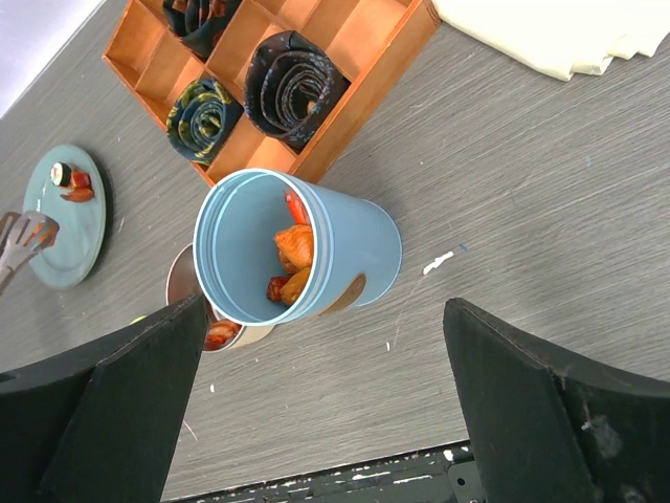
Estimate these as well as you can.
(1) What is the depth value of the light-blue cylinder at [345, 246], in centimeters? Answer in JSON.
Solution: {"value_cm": 27.9}
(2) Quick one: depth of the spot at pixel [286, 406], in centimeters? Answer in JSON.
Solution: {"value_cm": 44.2}
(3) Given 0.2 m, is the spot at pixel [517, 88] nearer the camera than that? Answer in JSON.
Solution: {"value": false}
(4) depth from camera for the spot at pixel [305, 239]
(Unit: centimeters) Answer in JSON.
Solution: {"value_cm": 32.5}
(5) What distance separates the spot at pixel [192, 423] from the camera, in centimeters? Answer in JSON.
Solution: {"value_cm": 50.9}
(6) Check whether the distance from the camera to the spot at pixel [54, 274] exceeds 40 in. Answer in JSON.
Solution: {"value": false}
